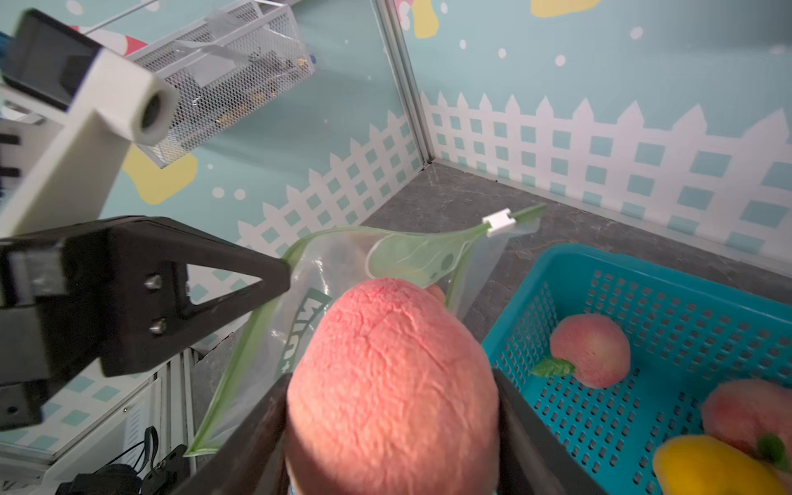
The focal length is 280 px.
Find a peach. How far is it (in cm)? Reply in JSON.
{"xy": [590, 341], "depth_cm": 28.4}
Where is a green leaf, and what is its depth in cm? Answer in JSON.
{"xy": [551, 366], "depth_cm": 31.9}
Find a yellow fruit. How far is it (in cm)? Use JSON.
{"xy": [697, 465], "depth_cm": 21.3}
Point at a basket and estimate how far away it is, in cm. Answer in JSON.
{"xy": [708, 334], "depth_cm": 25.7}
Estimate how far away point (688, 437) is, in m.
0.232
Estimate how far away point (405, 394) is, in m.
0.067
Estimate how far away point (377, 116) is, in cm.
67.0
